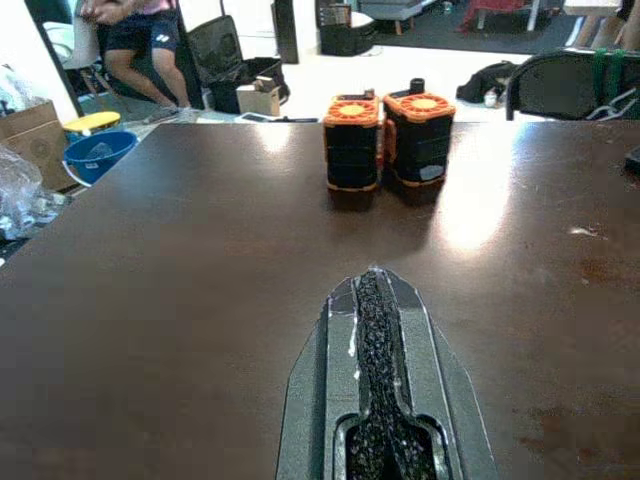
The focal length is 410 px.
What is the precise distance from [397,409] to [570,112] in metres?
0.999

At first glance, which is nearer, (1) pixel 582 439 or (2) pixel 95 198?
(1) pixel 582 439

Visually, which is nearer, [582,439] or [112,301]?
[582,439]

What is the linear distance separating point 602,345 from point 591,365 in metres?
0.020

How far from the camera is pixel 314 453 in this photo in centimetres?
6.1

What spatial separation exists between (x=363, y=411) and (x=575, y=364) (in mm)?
235

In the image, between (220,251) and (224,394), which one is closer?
(224,394)

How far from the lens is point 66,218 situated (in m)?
0.440

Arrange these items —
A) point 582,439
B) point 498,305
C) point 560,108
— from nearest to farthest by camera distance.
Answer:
point 582,439 → point 498,305 → point 560,108

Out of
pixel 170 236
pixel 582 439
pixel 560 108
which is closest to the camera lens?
pixel 582 439

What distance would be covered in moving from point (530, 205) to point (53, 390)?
41.1 cm

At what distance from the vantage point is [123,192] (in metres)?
0.474

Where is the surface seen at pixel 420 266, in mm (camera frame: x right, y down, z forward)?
(80, 20, 326)

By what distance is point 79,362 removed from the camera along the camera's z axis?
281 millimetres

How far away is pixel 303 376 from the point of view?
0.074 m

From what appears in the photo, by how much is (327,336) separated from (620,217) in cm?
38.5

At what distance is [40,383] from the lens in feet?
0.888

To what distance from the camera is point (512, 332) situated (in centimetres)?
26.7

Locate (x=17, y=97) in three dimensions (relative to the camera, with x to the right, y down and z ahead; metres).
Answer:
(-1.176, -0.565, 1.584)

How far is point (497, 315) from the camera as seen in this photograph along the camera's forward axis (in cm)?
27.9

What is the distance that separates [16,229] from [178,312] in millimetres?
1622

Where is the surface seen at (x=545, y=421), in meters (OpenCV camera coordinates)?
(0.122, 0.097, 0.219)

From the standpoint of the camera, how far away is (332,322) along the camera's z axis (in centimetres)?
8.6
